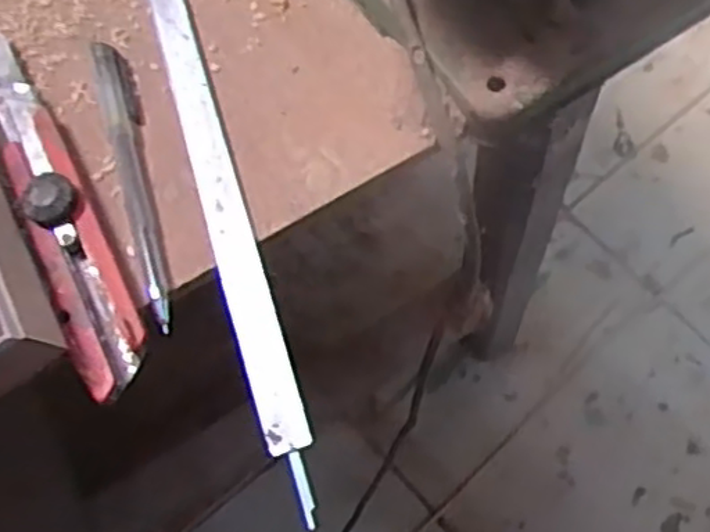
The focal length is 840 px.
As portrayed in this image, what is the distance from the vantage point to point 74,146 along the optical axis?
14.67 inches

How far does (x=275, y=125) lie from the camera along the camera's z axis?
0.377m

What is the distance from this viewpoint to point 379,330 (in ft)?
2.861

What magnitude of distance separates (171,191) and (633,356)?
0.830 m

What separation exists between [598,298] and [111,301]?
0.861m

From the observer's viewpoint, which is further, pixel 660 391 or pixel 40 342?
pixel 660 391

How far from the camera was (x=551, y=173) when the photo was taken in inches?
25.38

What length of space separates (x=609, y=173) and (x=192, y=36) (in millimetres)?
860

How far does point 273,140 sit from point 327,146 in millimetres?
26

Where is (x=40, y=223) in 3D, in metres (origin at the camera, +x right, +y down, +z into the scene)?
(-0.132, -0.018, 0.352)

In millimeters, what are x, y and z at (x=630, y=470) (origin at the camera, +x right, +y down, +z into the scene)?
(329, 245, 1003)

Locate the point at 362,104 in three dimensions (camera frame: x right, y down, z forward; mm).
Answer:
(3, -72, 376)

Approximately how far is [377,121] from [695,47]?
988mm

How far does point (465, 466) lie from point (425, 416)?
0.249 feet

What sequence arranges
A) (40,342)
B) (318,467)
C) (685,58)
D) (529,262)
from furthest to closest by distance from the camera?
(685,58) > (318,467) > (529,262) > (40,342)

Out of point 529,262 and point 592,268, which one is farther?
point 592,268

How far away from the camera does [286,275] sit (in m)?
1.047

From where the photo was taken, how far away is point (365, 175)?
1.193 feet

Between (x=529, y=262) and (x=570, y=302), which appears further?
(x=570, y=302)

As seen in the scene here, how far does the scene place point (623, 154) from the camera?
115.4cm

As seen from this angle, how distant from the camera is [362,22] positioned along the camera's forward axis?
0.395 metres

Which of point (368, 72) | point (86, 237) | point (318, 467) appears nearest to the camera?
point (86, 237)

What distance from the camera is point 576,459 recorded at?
1.016 m
